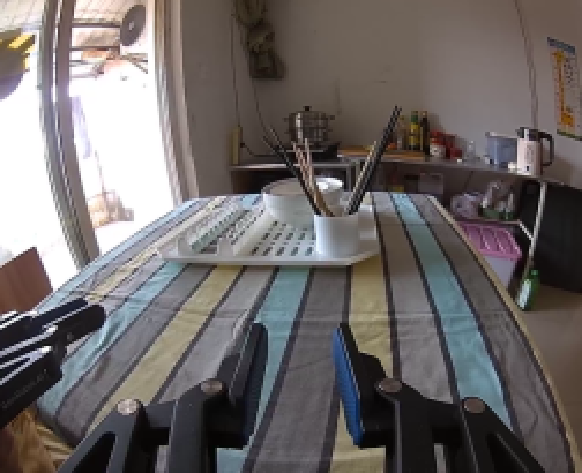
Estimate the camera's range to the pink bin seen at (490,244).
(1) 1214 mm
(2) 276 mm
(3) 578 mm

1

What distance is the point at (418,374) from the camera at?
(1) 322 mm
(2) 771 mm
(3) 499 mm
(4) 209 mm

4

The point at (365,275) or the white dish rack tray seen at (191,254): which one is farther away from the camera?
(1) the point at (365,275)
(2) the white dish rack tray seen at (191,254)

2

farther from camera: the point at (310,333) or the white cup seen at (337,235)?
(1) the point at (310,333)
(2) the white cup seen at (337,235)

2

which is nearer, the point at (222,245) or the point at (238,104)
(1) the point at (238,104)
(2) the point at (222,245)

2

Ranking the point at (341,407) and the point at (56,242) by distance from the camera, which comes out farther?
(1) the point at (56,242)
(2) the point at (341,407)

1

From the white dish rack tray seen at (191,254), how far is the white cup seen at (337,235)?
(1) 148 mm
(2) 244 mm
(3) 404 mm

2

